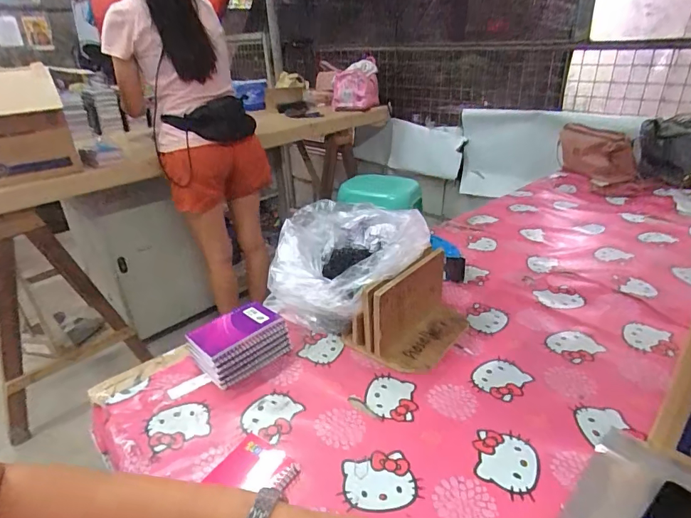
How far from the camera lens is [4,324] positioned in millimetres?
1301

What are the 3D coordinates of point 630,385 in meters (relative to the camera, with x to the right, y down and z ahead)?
(0.404, 0.179, 0.608)

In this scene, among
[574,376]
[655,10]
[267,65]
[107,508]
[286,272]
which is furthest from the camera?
[267,65]

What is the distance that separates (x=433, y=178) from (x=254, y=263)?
0.97m

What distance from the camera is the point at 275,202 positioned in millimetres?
2183

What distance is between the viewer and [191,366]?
0.68 meters

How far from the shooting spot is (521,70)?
1722mm

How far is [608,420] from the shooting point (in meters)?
0.55

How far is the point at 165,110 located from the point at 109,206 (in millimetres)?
412

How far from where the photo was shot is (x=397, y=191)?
1.79 meters

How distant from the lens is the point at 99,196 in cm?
151.6

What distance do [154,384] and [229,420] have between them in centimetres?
14.8

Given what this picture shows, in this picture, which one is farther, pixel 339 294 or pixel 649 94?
pixel 649 94

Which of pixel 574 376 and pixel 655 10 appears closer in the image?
pixel 574 376

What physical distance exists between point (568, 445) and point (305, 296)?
40.6 cm

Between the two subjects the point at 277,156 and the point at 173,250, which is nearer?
the point at 173,250

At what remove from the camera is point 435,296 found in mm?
739

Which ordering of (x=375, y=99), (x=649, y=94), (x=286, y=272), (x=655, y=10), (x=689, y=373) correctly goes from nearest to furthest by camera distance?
(x=689, y=373), (x=286, y=272), (x=649, y=94), (x=655, y=10), (x=375, y=99)

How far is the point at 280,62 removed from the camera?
2.68 m

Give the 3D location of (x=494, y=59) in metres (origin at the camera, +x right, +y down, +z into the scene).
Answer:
(0.622, -0.829, 1.787)

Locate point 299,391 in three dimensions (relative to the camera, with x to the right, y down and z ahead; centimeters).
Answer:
(-6.7, 19.5, 62.8)

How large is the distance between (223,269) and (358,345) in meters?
1.09

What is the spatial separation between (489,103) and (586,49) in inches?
21.22
